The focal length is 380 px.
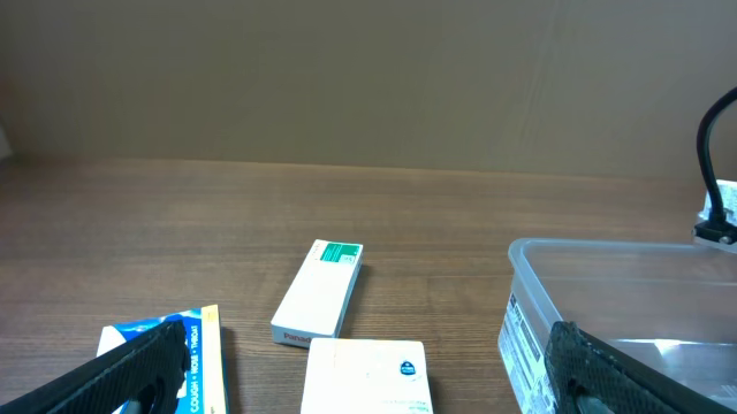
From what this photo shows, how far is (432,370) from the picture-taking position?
28.7 cm

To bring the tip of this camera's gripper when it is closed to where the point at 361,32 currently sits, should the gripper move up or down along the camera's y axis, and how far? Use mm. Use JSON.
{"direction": "up", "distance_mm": 279}

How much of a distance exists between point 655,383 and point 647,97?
2.198 feet

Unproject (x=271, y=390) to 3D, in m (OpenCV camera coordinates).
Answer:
(-0.070, 0.130, 0.265)

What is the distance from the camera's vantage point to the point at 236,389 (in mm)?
264

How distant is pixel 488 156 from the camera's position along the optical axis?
24.40 inches

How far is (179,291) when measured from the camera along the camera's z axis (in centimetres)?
34.8

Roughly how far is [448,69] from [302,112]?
228mm

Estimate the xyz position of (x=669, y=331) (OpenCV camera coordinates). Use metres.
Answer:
(0.261, 0.108, 0.321)

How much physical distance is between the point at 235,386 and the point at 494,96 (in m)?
0.513

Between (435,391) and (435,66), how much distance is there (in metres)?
0.440

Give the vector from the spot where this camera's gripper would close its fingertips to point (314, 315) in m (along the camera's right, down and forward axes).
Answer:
(-0.042, 0.052, 0.203)

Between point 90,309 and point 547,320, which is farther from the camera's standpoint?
point 90,309

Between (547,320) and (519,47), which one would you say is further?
(519,47)

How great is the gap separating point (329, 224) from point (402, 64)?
26.2 centimetres

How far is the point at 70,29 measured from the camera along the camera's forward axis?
511 mm

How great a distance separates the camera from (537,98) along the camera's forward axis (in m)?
0.572

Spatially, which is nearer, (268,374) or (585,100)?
(268,374)

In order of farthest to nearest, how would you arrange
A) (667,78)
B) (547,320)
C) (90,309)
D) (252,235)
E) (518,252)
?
1. (667,78)
2. (252,235)
3. (90,309)
4. (518,252)
5. (547,320)

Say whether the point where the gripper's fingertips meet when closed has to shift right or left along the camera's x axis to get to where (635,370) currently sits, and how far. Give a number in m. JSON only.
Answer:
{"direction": "right", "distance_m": 0.049}

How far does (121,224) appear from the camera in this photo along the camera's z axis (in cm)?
43.9

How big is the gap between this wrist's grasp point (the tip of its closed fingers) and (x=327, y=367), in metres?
0.166

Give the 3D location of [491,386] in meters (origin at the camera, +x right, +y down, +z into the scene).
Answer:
(0.091, 0.134, 0.278)

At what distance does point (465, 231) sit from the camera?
46.7 centimetres

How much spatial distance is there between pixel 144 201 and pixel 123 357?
483 millimetres

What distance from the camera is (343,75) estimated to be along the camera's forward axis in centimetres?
54.9

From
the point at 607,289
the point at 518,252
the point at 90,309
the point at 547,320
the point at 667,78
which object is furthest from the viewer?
the point at 667,78
